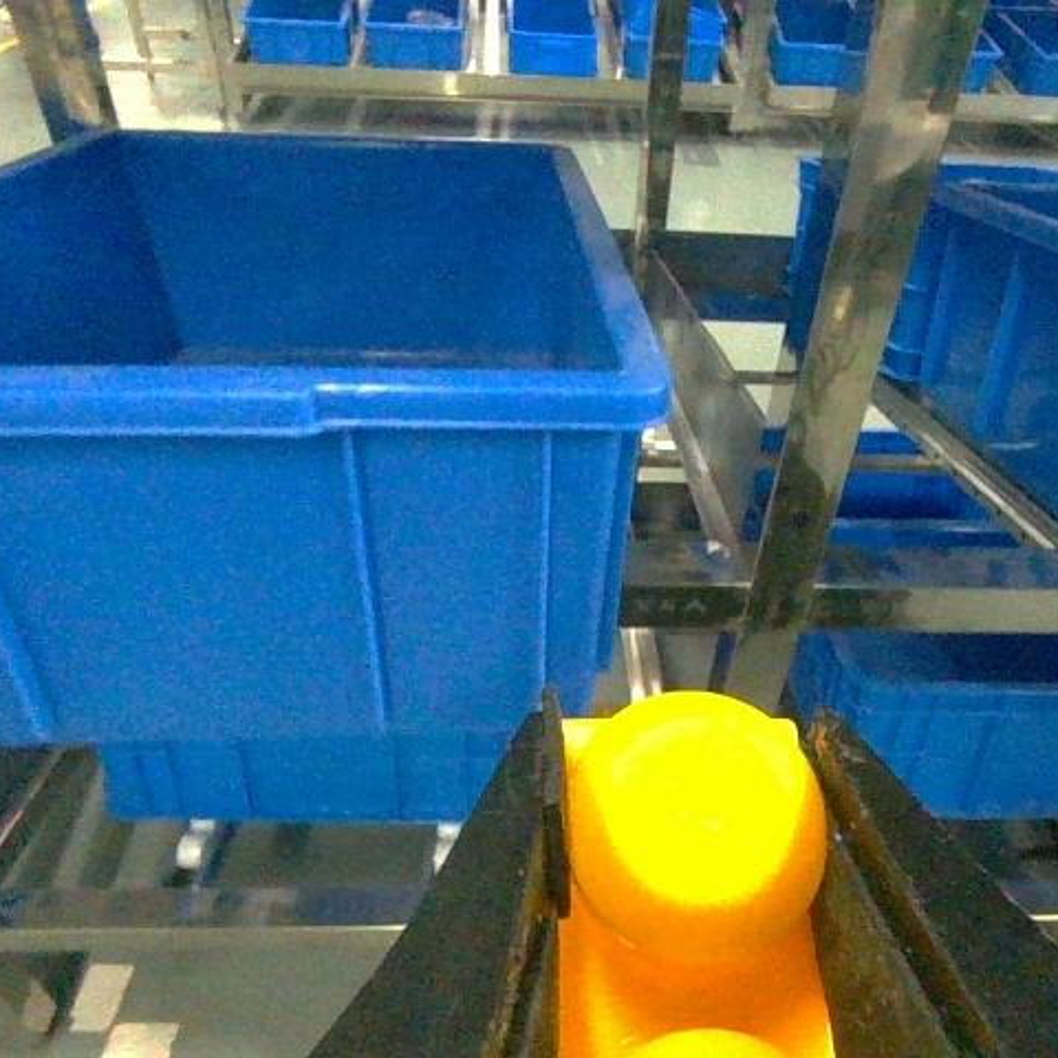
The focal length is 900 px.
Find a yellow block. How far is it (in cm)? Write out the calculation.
Pixel: (693, 825)
Edges: (569, 873), (823, 873)
Size in pixels = 823 − 569 = 254 px
Physical size ≈ 2.5 cm
Depth = focal length × physical size ÷ size in pixels = 900 × 2.5 ÷ 254 = 8.9 cm
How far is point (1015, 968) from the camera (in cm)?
6.4
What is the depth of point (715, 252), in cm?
110.0
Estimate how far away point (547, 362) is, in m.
0.71
